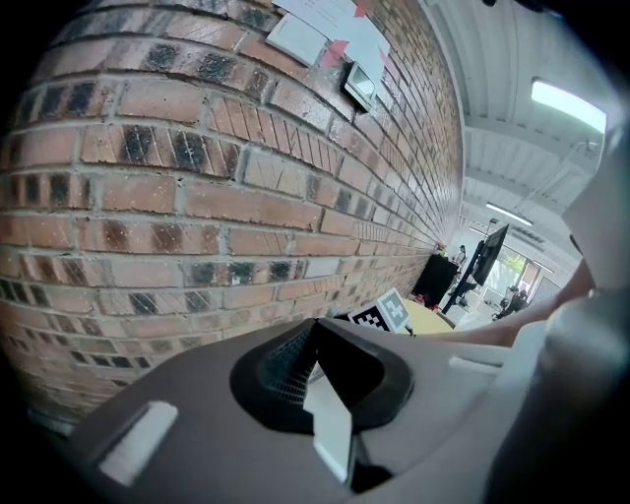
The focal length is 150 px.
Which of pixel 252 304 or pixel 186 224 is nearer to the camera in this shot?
pixel 186 224

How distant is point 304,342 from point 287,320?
13.70 inches

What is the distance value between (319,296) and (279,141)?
0.401 meters

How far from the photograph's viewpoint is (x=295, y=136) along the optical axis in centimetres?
20.4

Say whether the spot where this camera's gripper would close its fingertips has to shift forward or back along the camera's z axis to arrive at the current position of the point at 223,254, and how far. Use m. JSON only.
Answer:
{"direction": "forward", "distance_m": 0.110}

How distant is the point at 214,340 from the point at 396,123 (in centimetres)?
74.1

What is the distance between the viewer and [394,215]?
0.523 meters

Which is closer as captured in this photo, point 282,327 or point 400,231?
point 282,327

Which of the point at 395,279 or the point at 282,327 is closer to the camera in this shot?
the point at 282,327

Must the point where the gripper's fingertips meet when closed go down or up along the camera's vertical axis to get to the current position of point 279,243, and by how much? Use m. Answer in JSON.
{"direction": "up", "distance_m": 0.066}

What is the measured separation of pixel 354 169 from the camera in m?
0.309

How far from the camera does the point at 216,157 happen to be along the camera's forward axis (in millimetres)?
156

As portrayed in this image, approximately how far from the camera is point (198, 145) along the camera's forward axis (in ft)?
0.442

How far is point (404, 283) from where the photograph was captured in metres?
1.229

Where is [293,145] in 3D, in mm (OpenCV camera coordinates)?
(-35, -170, 210)

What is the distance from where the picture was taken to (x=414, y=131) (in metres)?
0.395

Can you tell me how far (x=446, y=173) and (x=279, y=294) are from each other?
1.442 m

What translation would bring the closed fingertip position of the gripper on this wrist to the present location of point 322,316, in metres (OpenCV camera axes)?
(0.016, 0.187, 0.403)

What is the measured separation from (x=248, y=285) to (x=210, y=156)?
22.9 cm

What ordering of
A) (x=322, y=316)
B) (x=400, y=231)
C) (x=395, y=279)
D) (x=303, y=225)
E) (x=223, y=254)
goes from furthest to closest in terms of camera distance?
1. (x=395, y=279)
2. (x=400, y=231)
3. (x=322, y=316)
4. (x=303, y=225)
5. (x=223, y=254)

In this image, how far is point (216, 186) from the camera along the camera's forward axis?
0.173 m

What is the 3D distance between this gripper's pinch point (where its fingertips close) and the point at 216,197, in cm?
20.7

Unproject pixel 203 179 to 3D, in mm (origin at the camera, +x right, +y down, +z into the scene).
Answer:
(-149, -94, 159)

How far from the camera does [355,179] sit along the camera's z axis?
32.4 cm

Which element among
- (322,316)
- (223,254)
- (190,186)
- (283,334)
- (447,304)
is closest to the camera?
(283,334)

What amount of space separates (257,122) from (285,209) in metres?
0.144

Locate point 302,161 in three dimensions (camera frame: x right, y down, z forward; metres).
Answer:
(-0.022, -0.152, 0.233)
